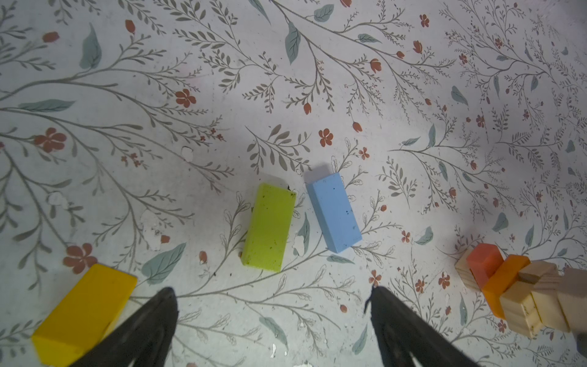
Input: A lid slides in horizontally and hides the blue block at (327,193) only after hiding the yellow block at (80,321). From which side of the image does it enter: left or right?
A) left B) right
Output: A
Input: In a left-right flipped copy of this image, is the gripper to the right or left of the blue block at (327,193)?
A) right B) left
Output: A
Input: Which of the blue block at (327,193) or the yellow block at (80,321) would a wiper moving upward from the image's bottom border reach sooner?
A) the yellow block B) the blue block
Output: A
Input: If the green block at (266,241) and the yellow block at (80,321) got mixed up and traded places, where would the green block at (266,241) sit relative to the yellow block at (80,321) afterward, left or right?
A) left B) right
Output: A
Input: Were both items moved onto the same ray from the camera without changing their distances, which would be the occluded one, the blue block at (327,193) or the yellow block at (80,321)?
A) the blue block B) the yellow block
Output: A
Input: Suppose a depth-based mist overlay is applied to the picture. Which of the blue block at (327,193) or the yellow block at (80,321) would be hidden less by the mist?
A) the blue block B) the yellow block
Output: B
